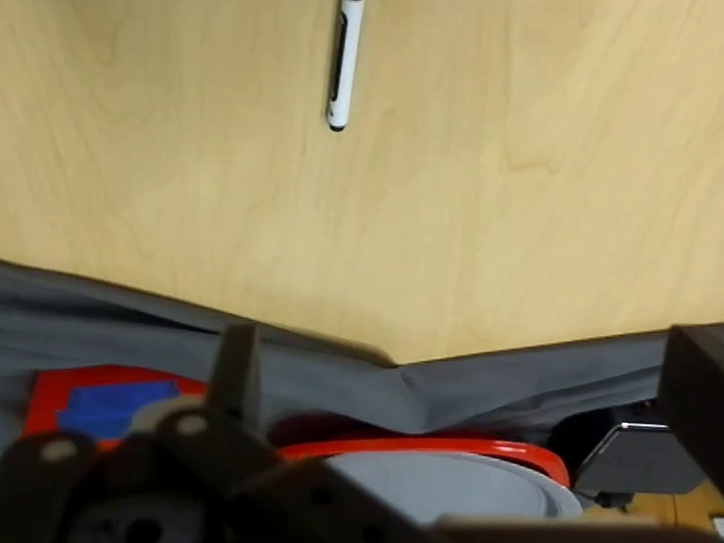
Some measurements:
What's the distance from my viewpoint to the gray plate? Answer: about 64.0 cm
